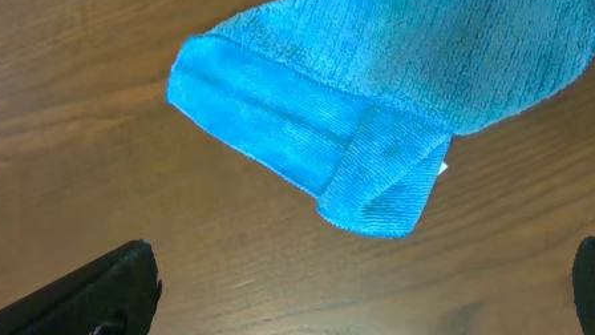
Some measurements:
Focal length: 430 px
forward gap from the fingertips along the approach axis to the blue cloth near (x=338, y=83) = 18 centimeters
the blue cloth near (x=338, y=83) left-right relation to gripper = left
